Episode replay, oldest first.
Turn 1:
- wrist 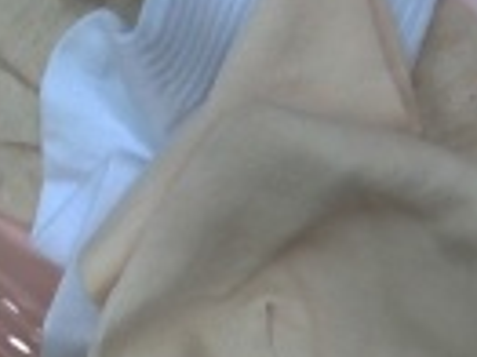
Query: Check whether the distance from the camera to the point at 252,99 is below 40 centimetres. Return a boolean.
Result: true
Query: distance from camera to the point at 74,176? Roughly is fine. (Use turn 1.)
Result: about 20 centimetres
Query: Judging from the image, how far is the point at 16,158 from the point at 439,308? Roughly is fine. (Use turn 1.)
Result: about 11 centimetres
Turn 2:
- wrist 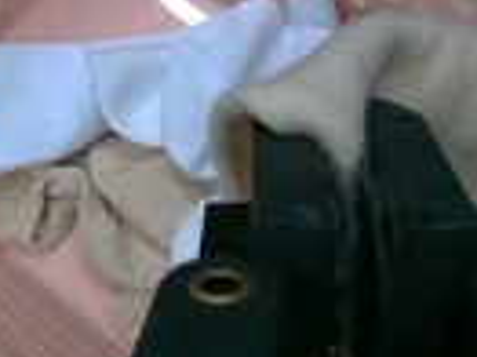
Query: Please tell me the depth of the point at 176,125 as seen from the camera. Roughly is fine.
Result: about 29 centimetres
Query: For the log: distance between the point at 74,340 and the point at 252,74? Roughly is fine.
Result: about 12 centimetres
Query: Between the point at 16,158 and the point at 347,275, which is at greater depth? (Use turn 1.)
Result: the point at 16,158
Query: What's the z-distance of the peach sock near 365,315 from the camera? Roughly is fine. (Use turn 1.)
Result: about 17 centimetres
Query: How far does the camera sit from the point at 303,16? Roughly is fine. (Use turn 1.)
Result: about 18 centimetres
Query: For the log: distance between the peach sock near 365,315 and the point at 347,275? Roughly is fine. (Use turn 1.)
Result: about 1 centimetre
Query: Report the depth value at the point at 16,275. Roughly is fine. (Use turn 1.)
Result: about 21 centimetres
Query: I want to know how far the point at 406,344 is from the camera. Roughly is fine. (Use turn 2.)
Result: about 8 centimetres
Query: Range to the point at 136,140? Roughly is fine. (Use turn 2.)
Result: about 30 centimetres
